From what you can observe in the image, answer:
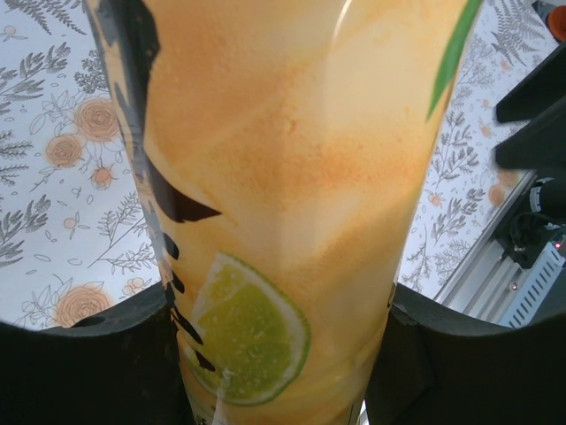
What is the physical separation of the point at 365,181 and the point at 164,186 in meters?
0.04

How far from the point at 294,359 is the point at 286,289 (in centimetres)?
2.0

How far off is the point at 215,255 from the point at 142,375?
31mm

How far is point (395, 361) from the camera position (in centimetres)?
8.0

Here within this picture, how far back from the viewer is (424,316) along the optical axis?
0.08 metres

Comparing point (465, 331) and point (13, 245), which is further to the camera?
point (13, 245)

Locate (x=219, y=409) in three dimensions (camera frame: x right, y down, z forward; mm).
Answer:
(-15, 50, 88)

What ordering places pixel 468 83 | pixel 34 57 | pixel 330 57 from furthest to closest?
pixel 468 83 → pixel 34 57 → pixel 330 57

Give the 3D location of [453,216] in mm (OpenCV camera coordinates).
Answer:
(219, 4, 435)

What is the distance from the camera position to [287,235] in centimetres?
6.0

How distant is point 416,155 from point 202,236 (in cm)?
4.1

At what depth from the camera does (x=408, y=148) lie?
60 millimetres

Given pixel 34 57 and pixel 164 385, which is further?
pixel 34 57

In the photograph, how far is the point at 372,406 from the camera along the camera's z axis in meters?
0.10

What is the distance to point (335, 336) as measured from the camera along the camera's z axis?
0.247ft

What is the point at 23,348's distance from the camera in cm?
4.2

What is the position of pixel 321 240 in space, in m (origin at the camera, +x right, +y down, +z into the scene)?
(0.007, 0.005, 0.061)

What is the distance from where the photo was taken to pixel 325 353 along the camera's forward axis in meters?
0.08

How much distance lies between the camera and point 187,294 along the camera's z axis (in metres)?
0.07

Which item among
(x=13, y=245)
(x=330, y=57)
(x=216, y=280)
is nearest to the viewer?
(x=330, y=57)

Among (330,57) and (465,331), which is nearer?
(330,57)

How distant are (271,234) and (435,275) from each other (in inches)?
16.08

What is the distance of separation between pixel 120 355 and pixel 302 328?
3.5 centimetres
